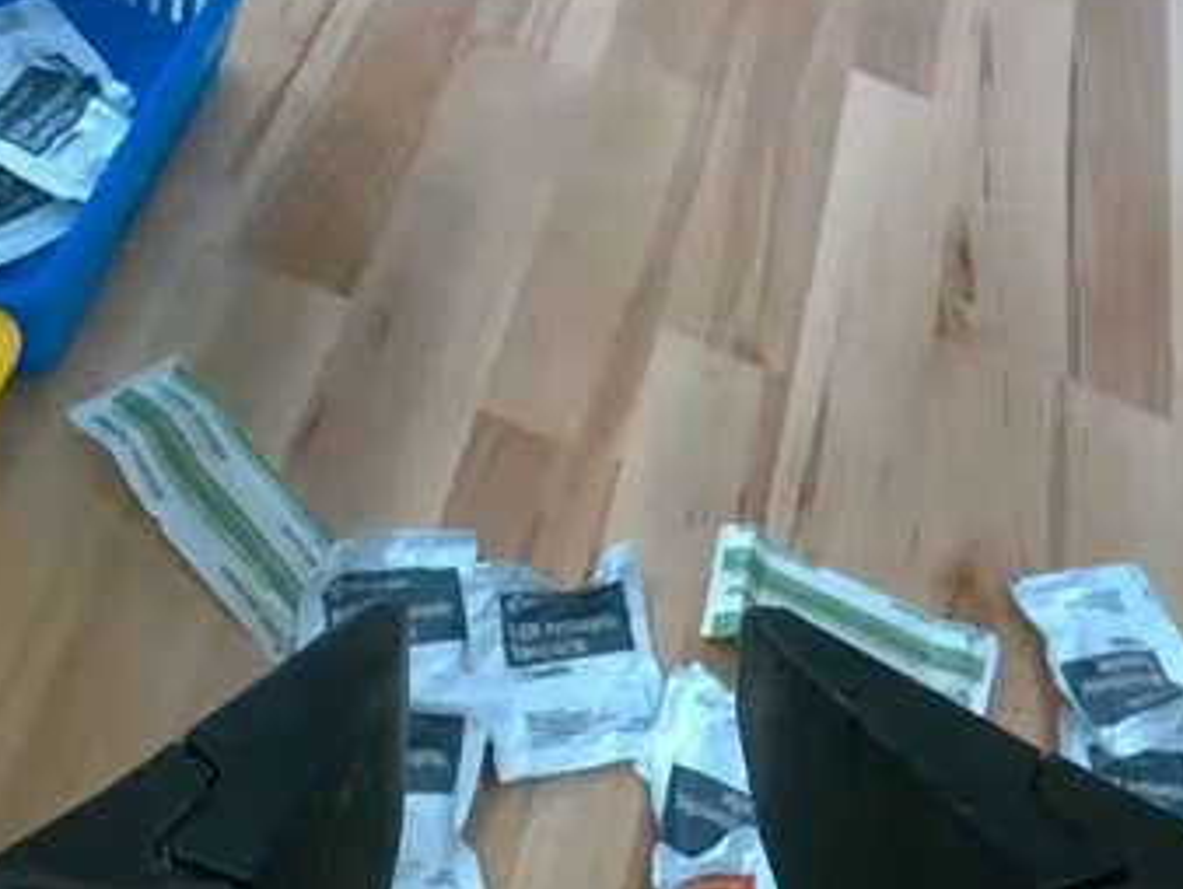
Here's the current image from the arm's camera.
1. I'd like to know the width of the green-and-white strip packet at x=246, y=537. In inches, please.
1.3 in
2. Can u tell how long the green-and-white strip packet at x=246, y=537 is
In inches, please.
2.8 in
